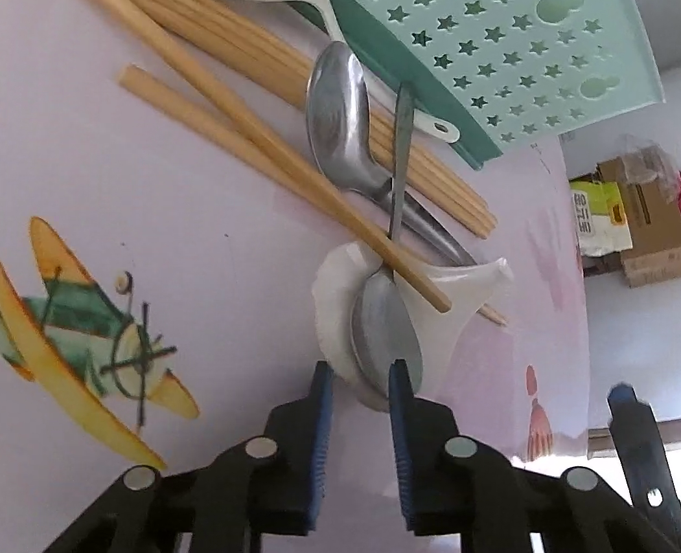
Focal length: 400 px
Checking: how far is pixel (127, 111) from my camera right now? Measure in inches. Pixel (127, 111) sits about 3.8 inches away.
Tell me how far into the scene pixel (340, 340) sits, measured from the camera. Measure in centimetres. Around 13.9 centimetres.
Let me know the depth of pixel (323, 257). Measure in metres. Maybe 0.141 metres.
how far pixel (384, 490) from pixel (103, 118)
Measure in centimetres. About 16.5 centimetres, straight-line.
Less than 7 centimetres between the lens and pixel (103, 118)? nope
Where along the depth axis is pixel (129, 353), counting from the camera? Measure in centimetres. It's 8.8 centimetres away.
